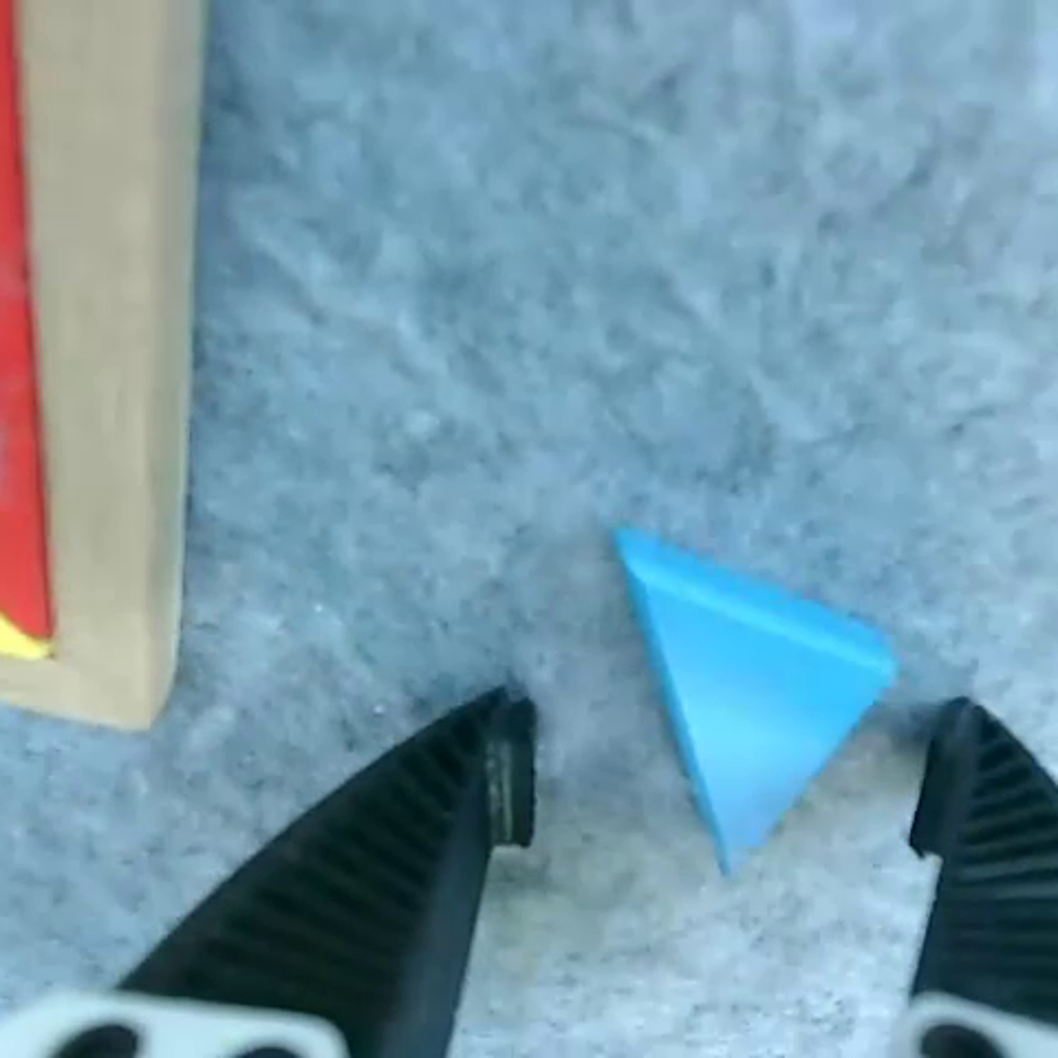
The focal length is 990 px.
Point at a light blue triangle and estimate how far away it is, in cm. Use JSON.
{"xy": [761, 673], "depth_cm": 10.7}
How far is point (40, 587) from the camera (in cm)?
10.1
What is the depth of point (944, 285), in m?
0.09
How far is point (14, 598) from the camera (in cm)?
10.2
